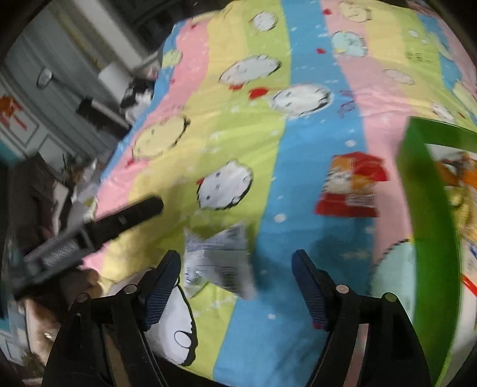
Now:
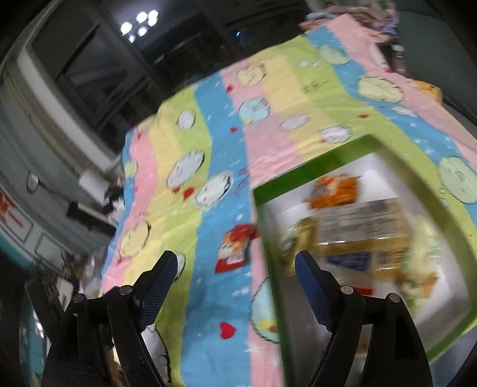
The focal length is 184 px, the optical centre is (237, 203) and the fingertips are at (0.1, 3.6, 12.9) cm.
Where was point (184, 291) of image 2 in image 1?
[248, 228]
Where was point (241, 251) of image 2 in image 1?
[371, 193]
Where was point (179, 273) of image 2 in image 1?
[239, 197]
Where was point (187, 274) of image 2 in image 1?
[255, 201]
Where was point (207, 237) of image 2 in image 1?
[298, 153]
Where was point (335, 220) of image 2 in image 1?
out of view
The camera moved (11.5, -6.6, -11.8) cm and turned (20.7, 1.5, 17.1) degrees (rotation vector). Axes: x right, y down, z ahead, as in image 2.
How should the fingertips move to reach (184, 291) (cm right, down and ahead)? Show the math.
In image 1: (248, 228)
Lens distortion: too large to triangulate
Depth by eye ≈ 28.6 cm
Right of the camera ≈ -9.1 cm
Down from the camera ≈ 15.4 cm
Offset = (right, down, depth) - fingertips = (-9.1, 15.4, 28.6) - (0.1, 3.6, 12.9) = (-9.2, 11.8, 15.7) cm
Is that point where the fingertips would close? no
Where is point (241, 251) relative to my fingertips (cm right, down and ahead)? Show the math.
In image 1: (371, 193)
Lens distortion: too large to triangulate
Depth by eye ≈ 26.4 cm
Right of the camera ≈ 0.7 cm
Down from the camera ≈ 7.1 cm
Offset = (right, down, depth) - fingertips = (0.7, 7.1, 26.4) - (0.1, 3.6, 12.9) = (0.6, 3.5, 13.5) cm
Is that point where the fingertips would close? no
